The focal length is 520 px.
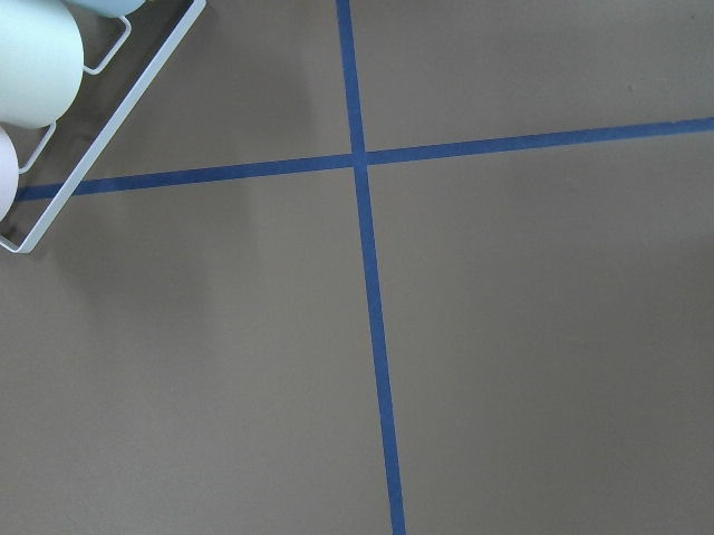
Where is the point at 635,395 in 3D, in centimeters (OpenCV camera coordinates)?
(20.6, 9.2, 38.4)

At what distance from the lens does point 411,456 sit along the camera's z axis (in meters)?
0.382

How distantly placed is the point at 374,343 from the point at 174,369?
0.147 m

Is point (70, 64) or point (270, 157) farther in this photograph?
point (270, 157)

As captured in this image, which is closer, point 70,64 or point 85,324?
point 70,64

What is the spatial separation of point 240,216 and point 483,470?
0.849 ft

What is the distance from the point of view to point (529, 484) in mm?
383

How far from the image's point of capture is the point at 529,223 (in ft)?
1.257

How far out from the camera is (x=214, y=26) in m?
0.379

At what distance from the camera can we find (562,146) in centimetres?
38.4

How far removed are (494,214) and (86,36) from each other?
1.064 ft

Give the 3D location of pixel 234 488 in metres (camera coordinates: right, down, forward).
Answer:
(-0.090, 0.160, 0.379)

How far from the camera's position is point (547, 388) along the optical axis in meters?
0.383

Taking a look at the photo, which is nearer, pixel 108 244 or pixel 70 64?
pixel 70 64

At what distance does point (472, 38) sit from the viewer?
15.06 inches

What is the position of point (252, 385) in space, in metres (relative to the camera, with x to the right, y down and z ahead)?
(-0.077, 0.084, 0.379)

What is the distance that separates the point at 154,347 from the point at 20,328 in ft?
0.322

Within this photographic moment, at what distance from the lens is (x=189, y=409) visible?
0.379 m

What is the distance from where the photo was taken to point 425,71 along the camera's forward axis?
1.254 ft

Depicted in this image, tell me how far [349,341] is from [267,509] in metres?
0.137

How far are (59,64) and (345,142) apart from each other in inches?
7.23
